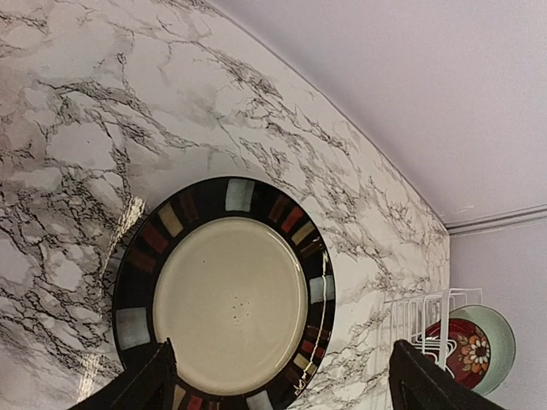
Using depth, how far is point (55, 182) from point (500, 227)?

About 94.4 cm

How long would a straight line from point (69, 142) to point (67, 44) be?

About 9.8 cm

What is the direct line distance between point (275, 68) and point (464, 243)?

About 73.8 cm

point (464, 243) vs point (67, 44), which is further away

Point (464, 243)

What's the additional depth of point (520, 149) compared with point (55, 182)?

About 25.7 cm

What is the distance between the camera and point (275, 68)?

About 35.4 cm

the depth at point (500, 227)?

About 66.3 cm

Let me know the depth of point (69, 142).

About 17.7 cm

